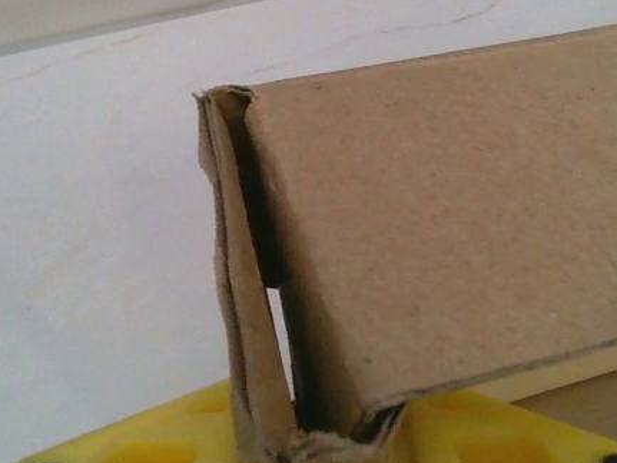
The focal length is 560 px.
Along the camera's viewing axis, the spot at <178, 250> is 250 millimeters out.
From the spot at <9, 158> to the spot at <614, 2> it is 386 millimeters.
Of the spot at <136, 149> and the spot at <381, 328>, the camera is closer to the spot at <381, 328>.
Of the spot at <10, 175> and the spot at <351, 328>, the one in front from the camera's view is the spot at <351, 328>.
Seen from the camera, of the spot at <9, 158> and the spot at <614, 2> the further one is the spot at <614, 2>.
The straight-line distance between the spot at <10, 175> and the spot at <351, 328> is 264 millimeters.
